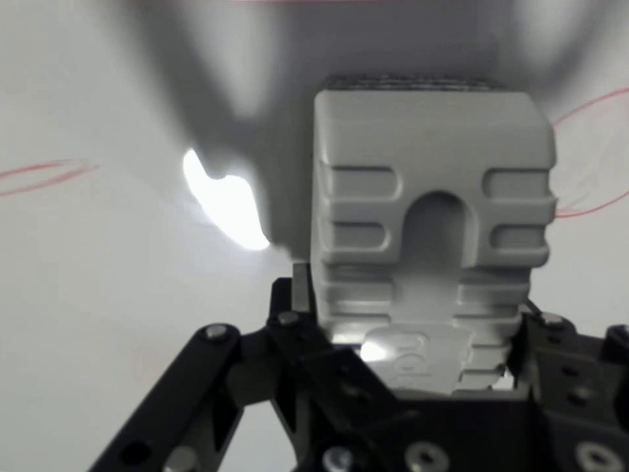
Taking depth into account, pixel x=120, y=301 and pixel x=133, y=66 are 10 cm apart.
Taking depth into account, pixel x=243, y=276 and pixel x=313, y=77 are 9 cm apart.
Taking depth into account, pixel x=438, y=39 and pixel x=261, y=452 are 26 cm apart.
